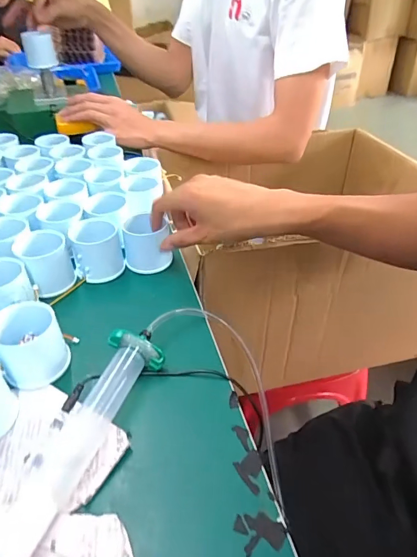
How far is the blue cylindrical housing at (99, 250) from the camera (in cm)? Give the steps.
Opposite edges: (89, 218), (105, 282)
True size: about 7.4 cm
Size in the image = sqrt((105 - 89)^2 + (282 - 218)^2) = 66 px
Focal length: about 400 px
Distance from the camera = focal length * true size / size in the image = 400 * 7.4 / 66 = 44.8 cm
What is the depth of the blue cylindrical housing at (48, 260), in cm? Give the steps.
Opposite edges: (30, 231), (66, 291)
True size: about 7.4 cm
Size in the image = sqrt((66 - 30)^2 + (291 - 231)^2) = 70 px
Distance from the camera = focal length * true size / size in the image = 400 * 7.4 / 70 = 42.3 cm
